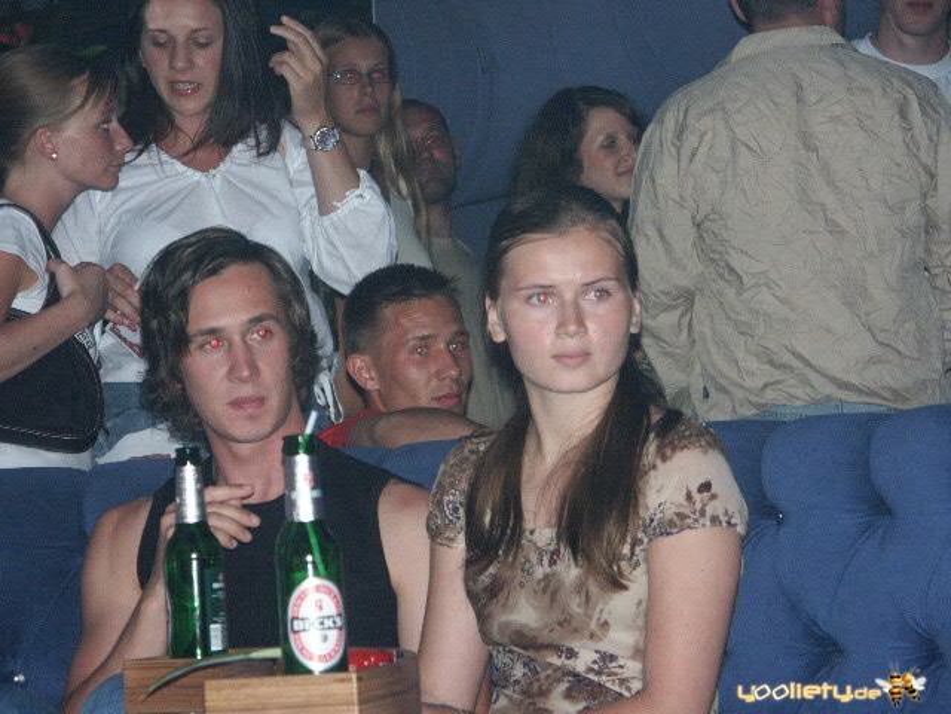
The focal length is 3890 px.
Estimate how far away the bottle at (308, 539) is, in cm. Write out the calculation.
Endpoints: (300, 434), (315, 675)
Actual span ≈ 22.0 cm
Apparent span = √((315 − 300)² + (675 − 434)²) = 241 px
Distance = focal length × actual span ÷ apparent span = 3890 × 22.0 ÷ 241 = 355.1 cm
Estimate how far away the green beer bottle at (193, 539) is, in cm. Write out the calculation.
Endpoints: (190, 447), (198, 658)
Actual span ≈ 22.2 cm
Apparent span = √((198 − 190)² + (658 − 447)²) = 211 px
Distance = focal length × actual span ÷ apparent span = 3890 × 22.2 ÷ 211 = 409.3 cm
